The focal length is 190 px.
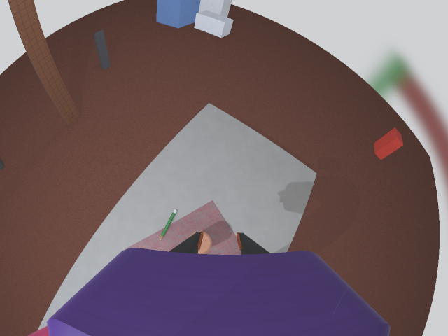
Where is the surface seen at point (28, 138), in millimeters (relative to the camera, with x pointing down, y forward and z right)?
(-279, 1049, -1874)

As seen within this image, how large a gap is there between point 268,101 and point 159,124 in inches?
43.38

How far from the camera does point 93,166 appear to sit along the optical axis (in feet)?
3.718

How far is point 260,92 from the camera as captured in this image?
181.7 centimetres

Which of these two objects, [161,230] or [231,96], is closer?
[161,230]

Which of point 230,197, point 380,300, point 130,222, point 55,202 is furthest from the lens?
point 380,300

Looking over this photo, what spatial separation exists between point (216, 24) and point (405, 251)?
159.36 inches

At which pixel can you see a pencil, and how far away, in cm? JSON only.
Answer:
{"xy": [168, 224], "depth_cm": 49.3}

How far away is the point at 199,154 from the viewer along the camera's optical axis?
0.619 meters

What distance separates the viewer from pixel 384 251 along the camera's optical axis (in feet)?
4.383

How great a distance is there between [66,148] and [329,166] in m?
2.379

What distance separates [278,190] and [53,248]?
147.8 cm

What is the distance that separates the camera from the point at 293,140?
1625mm

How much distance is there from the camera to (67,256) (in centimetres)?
82.8

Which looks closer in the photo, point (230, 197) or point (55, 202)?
point (230, 197)

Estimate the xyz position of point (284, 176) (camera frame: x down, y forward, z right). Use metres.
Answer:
(0.032, 0.653, 0.222)

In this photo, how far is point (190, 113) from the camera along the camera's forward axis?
1.505 meters

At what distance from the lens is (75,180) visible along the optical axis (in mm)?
1058
